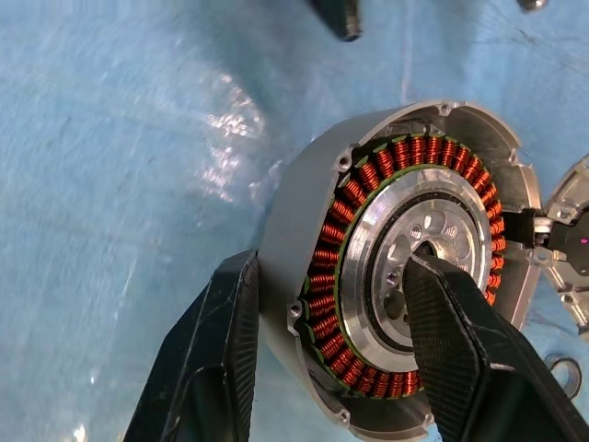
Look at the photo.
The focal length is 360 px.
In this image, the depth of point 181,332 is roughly 6.8 centimetres.
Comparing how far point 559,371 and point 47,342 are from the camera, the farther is point 559,371.
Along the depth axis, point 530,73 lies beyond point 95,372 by 4.0 centimetres.
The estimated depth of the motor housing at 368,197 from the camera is 9.6 centimetres.
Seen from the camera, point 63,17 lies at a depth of 10.1 centimetres.
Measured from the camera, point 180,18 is 11.1 centimetres away.
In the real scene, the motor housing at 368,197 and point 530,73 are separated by 11.1 centimetres, point to point.
